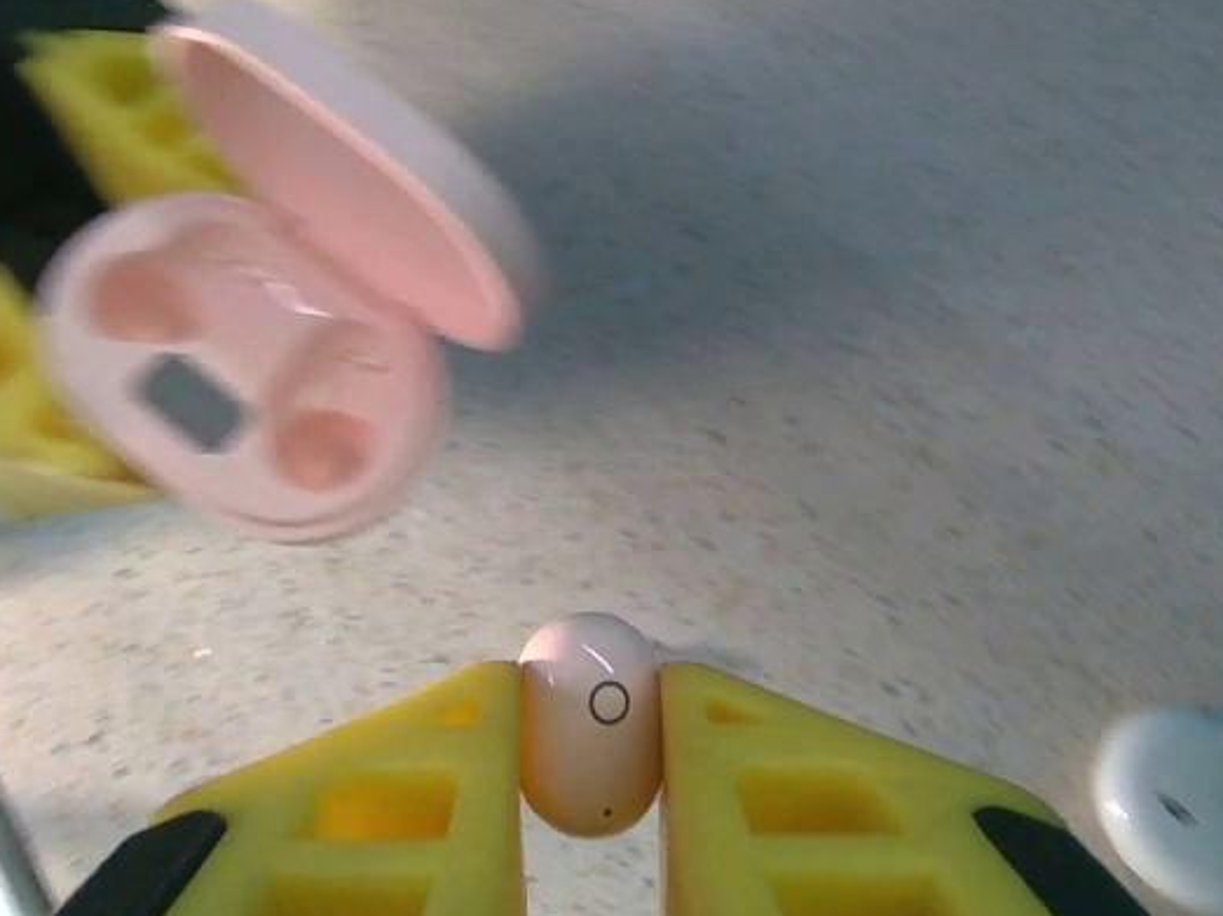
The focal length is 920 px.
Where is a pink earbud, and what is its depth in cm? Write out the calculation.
Pixel: (589, 720)
Opposite edges: (588, 614), (593, 837)
Apparent size = sqrt((593 - 588)^2 + (837 - 614)^2) = 223 px
Actual size ≈ 2.1 cm
Distance from the camera = focal length * actual size / apparent size = 920 * 2.1 / 223 = 8.7 cm
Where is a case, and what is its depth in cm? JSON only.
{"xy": [261, 376], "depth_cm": 12.7}
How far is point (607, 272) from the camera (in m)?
0.365
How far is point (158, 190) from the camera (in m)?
0.148
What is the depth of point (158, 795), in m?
0.294
